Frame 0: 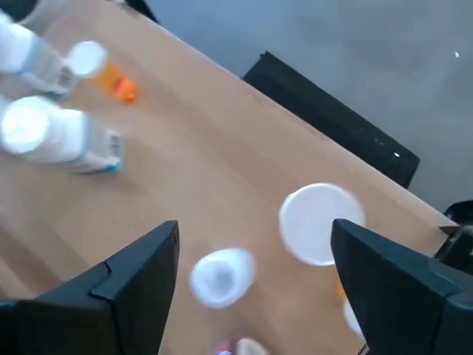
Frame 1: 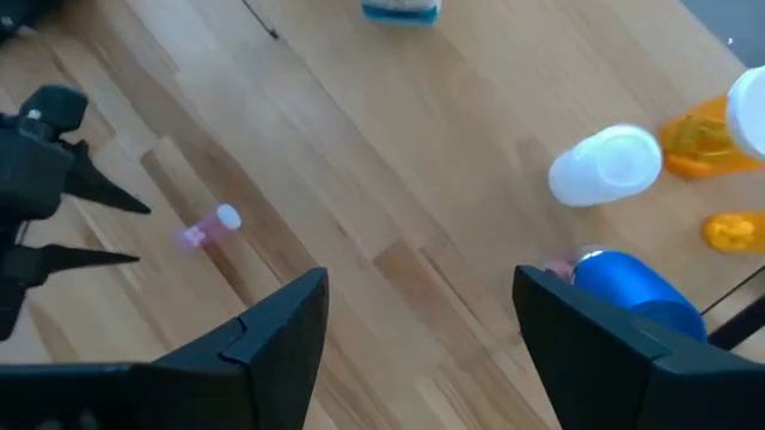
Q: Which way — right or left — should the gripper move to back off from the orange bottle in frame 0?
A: right
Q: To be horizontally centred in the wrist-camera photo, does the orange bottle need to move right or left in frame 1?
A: left
